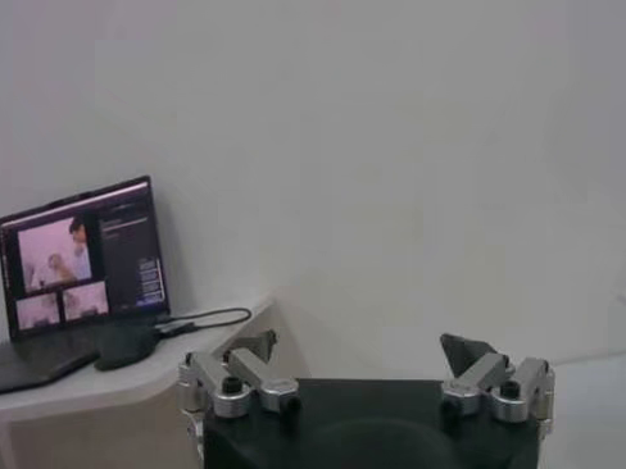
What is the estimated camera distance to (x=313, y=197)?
73.8 cm

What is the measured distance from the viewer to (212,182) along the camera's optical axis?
781 millimetres

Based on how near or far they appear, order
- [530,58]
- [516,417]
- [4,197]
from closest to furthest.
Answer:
[516,417] → [530,58] → [4,197]

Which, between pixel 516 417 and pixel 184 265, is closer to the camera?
pixel 516 417

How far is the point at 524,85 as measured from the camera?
645mm

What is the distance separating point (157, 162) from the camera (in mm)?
805

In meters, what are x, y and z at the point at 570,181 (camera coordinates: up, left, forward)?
(0.084, -0.406, 0.639)

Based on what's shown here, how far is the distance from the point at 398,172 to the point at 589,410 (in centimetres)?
43.5

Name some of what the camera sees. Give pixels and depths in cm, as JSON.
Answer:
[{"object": "laptop", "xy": [78, 260], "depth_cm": 80.6}]

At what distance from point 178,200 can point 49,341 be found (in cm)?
31.8

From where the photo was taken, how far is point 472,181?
0.67 meters

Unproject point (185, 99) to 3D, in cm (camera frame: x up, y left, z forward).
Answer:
(24.4, 22.9, 78.3)

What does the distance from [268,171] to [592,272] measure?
22.08 inches

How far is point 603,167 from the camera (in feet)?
2.05

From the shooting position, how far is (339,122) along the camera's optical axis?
71.9cm

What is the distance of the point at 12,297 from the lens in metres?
0.85

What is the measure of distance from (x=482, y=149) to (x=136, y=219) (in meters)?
0.61

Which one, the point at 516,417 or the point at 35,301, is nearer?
the point at 516,417
